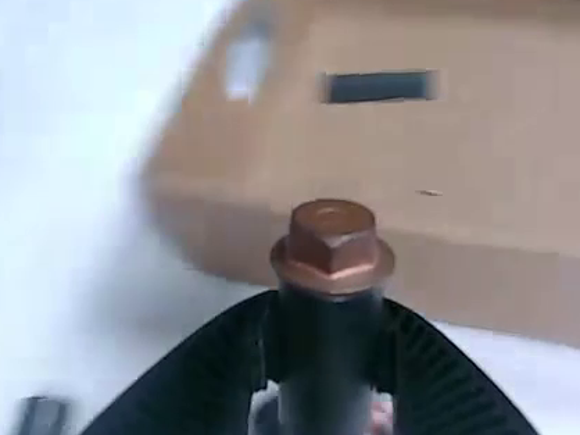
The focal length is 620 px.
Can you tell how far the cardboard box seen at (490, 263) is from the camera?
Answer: ~18.2 cm
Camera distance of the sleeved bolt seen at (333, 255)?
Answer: ~11.2 cm
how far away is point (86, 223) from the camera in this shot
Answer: ~28.7 cm
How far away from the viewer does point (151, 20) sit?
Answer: ~35.9 cm
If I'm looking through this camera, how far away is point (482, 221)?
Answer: ~24.4 cm
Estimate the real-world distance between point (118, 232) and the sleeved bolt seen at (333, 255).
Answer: ~18.7 cm
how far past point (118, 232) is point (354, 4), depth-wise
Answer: ~5.0 cm
